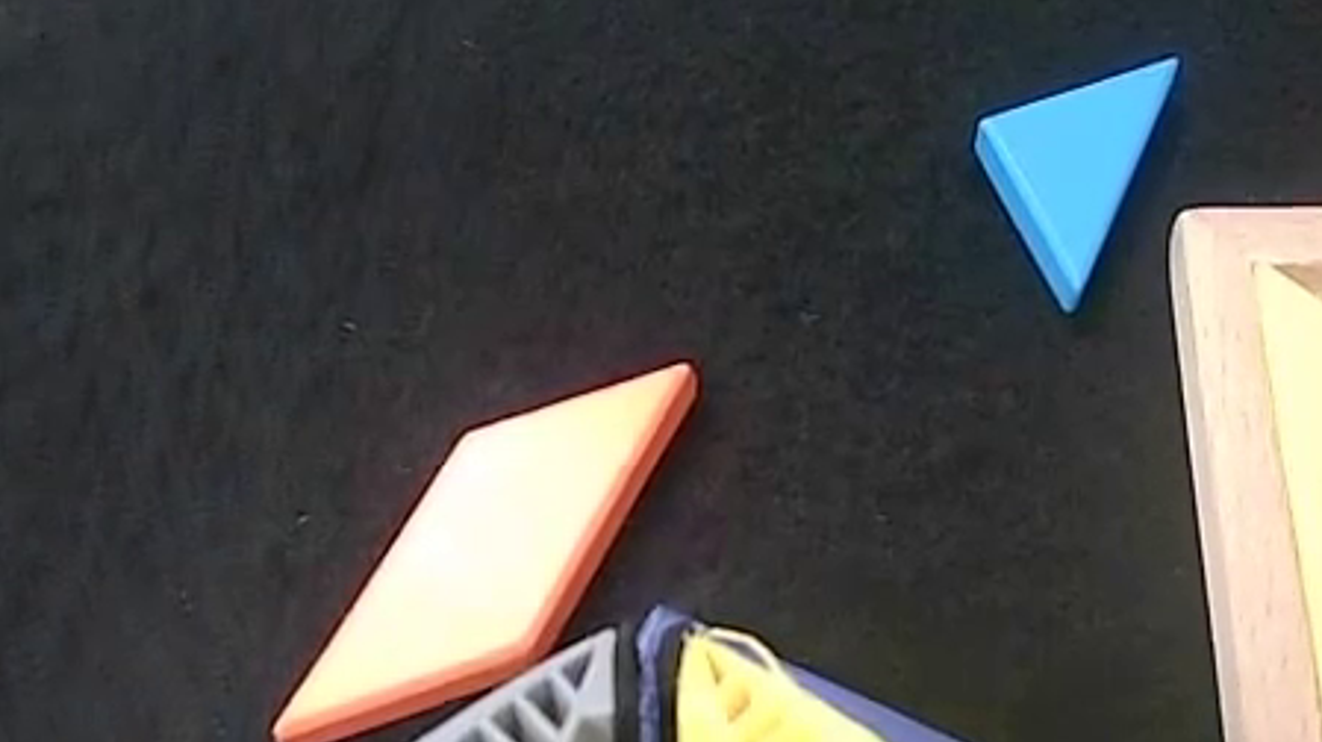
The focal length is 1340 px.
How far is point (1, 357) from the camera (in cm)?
21.6
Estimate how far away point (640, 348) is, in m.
0.203
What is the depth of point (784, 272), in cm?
20.7
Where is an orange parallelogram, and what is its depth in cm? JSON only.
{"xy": [493, 549], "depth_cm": 18.6}
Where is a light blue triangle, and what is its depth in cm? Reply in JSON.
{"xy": [1082, 172], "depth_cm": 20.4}
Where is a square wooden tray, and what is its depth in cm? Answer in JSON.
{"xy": [1223, 613], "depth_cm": 17.3}
